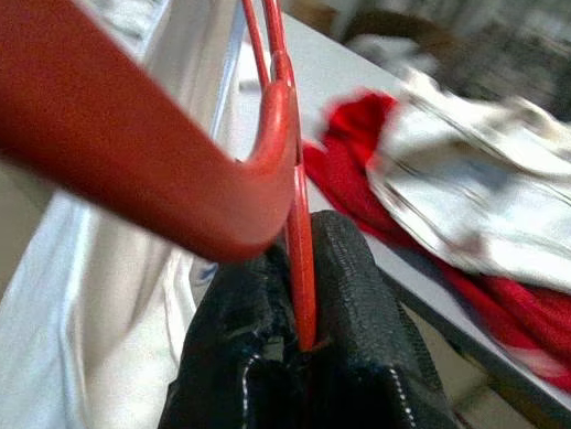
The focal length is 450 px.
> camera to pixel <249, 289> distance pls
6.6 cm
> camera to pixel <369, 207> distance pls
39.1 cm
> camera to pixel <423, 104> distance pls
43.6 cm
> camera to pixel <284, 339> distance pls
6.2 cm
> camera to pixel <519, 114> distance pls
48.8 cm
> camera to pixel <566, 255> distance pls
35.1 cm
